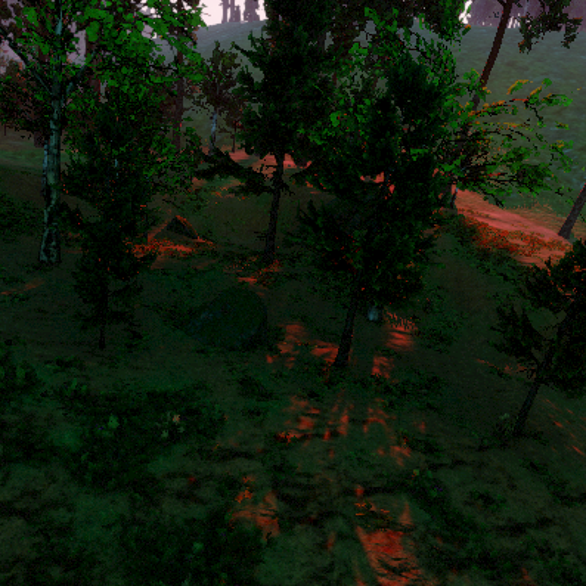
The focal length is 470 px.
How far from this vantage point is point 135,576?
6318 mm

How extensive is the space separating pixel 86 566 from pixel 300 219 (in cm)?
1060

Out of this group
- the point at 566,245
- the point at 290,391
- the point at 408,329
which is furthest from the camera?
the point at 566,245

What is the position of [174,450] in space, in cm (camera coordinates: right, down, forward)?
(-244, 329, 935)

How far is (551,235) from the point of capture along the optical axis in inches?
1357

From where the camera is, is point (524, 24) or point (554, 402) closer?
point (554, 402)

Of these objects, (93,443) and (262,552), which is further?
(93,443)

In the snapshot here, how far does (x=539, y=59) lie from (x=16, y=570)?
92868mm

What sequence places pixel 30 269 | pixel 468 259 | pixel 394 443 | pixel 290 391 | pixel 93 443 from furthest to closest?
pixel 468 259 > pixel 30 269 > pixel 290 391 > pixel 394 443 > pixel 93 443

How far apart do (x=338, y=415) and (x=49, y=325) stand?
9116mm

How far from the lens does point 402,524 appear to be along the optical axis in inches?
333

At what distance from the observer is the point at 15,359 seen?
11.7 m

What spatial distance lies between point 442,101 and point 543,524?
424 inches

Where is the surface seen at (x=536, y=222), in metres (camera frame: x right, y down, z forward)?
(19.05, -5.22, 38.46)

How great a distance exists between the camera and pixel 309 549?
24.3ft

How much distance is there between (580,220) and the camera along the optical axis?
133 ft

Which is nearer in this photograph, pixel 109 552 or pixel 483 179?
pixel 109 552

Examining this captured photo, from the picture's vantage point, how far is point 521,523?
9.18 m

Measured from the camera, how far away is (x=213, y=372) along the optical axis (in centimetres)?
1324

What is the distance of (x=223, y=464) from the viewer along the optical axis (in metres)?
9.23

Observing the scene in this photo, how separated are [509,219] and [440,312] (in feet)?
61.7

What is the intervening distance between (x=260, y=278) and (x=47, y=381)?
39.5 ft

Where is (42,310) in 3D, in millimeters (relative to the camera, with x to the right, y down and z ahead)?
(-8130, 660, 15183)
